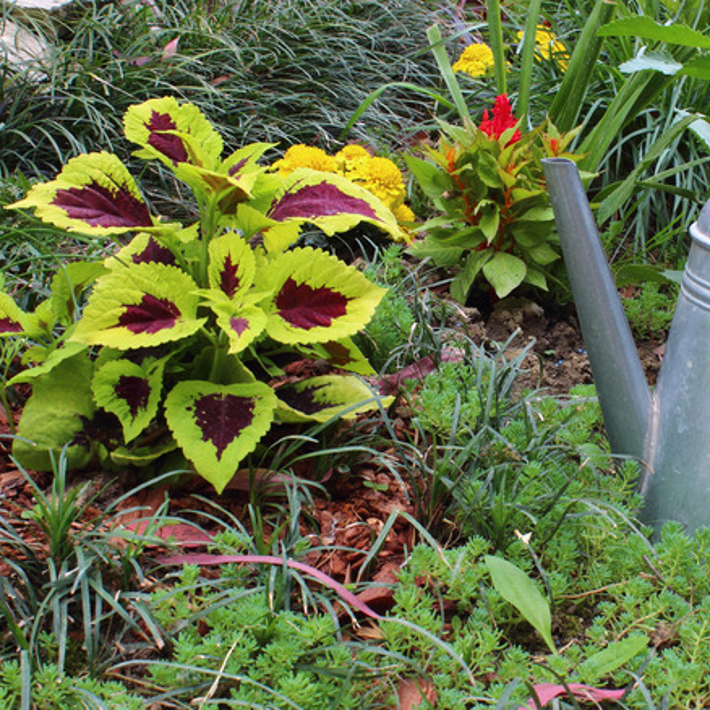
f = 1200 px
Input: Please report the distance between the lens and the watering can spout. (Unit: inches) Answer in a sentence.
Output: It's about 37.1 in away.
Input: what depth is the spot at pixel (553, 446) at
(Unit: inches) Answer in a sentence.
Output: That's 37.7 in.
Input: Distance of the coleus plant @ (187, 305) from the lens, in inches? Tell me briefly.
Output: About 33.4 in.
